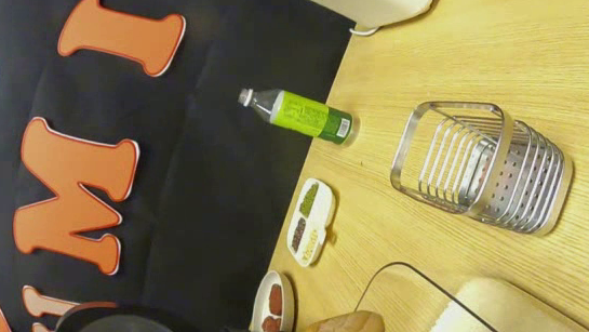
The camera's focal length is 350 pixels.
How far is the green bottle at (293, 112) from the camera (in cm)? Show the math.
True span: about 19.7 cm
Edges: (239, 94), (351, 132)
Apparent span = sqrt((351 - 239)^2 + (132 - 94)^2) = 118 px
Distance from the camera = focal length * true span / apparent span = 350 * 19.7 / 118 = 58.4 cm
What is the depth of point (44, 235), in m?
0.643
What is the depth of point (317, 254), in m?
0.601
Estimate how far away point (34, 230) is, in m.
0.627
